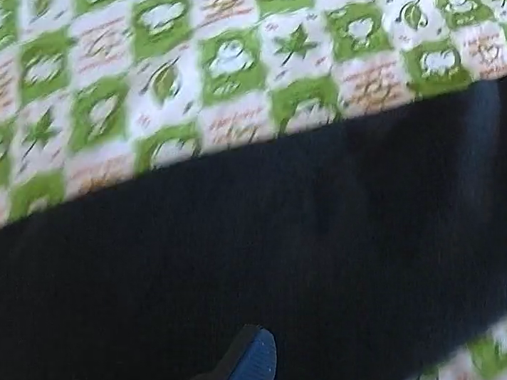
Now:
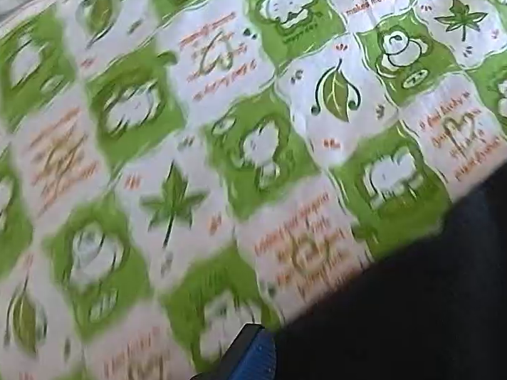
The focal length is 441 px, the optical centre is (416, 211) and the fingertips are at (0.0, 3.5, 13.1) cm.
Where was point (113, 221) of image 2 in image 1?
[251, 43]
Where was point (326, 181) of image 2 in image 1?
[397, 55]
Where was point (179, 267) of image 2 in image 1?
[288, 79]
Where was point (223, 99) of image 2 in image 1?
out of view
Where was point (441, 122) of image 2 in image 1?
[476, 44]
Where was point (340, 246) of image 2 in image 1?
[396, 90]
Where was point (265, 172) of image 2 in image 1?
[359, 42]
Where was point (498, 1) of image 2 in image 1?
out of view
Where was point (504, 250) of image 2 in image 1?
[503, 113]
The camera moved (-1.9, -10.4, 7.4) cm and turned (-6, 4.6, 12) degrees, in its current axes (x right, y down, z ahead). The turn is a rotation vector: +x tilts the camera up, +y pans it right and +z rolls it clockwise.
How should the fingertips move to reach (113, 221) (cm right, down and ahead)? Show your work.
Same point in image 1: (251, 43)
Lens distortion: too large to triangulate
Depth by eye ~ 14.2 cm
Right of the camera ~ -11.8 cm
Down from the camera ~ 0.4 cm
From the fingertips = (right, down, depth) - fingertips = (-11.8, 0.4, 14.2) - (0.0, 3.5, 13.1) = (-11.8, -3.1, 1.1) cm
Would the fingertips close on that exact spot? no
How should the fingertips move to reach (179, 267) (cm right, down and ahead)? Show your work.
Same point in image 1: (288, 79)
Lens distortion: too large to triangulate
Depth by eye ~ 14.9 cm
Right of the camera ~ -9.0 cm
Down from the camera ~ 2.1 cm
From the fingertips = (right, down, depth) - fingertips = (-9.0, 2.1, 14.9) - (0.0, 3.5, 13.1) = (-9.0, -1.4, 1.8) cm
Would the fingertips close on that exact spot? no
